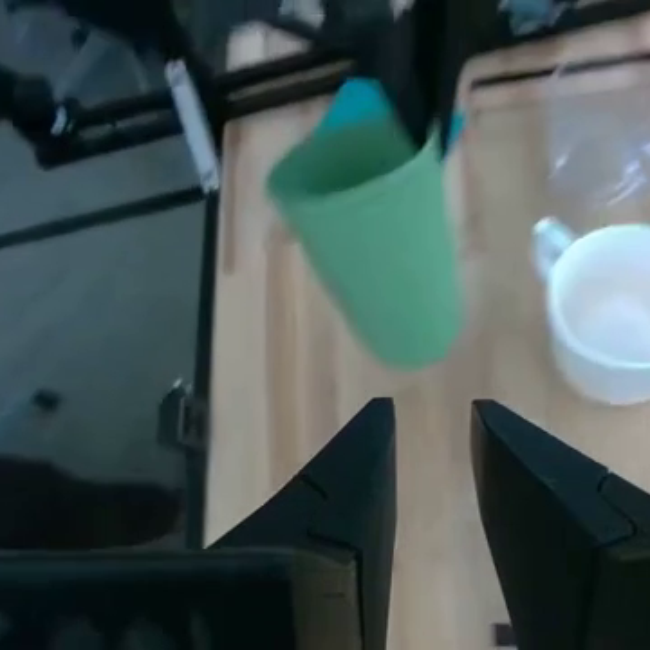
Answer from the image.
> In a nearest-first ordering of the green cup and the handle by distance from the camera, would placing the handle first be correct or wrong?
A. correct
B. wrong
B
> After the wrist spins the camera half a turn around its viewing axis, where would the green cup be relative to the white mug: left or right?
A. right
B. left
A
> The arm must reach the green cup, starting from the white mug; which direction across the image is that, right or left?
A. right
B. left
B
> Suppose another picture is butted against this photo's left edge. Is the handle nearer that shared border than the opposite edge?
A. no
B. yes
A
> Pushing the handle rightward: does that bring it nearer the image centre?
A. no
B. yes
A
